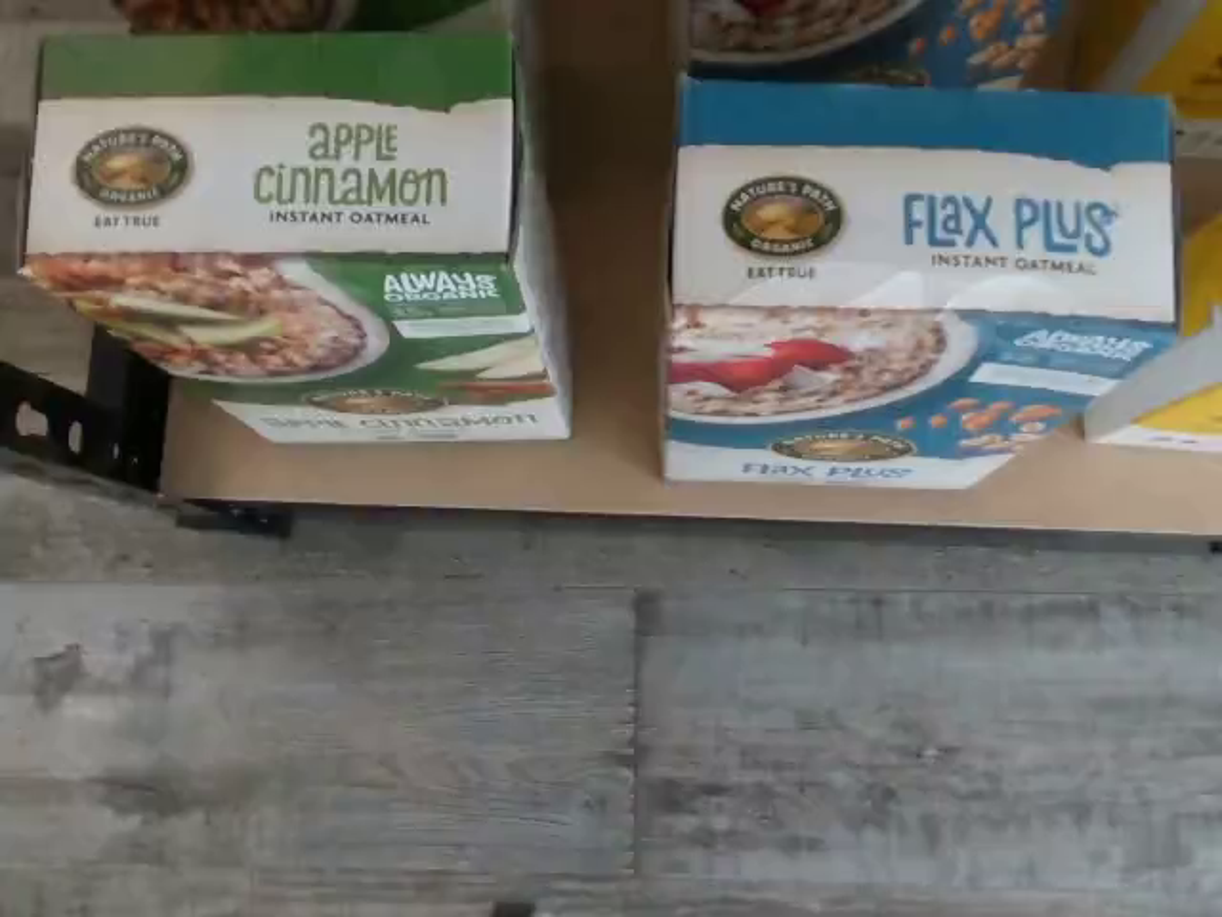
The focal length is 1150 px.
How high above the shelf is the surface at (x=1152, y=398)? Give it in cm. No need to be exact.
~7 cm

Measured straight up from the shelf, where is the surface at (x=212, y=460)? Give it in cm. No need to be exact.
~0 cm

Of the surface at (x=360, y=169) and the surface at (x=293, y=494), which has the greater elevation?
the surface at (x=360, y=169)

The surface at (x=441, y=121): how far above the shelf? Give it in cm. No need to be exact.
~20 cm

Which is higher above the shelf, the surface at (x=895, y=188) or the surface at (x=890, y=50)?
the surface at (x=895, y=188)

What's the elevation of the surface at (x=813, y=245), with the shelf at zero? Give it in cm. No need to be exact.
~20 cm

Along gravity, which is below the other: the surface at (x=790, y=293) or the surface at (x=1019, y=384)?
the surface at (x=1019, y=384)

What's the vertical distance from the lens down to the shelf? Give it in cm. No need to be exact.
~48 cm

